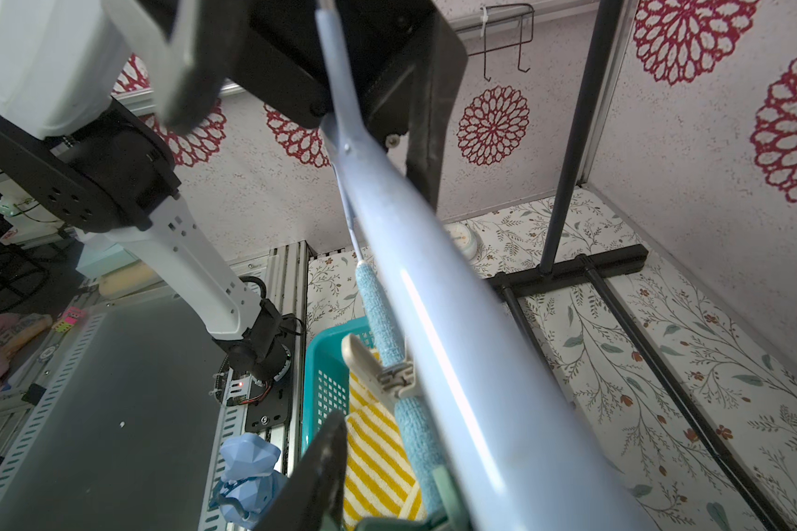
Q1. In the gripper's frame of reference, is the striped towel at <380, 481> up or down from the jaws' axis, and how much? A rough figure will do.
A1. I'd say 31 cm down.

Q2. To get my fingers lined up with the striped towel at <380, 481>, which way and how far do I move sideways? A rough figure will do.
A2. Just about 3 cm to the left.

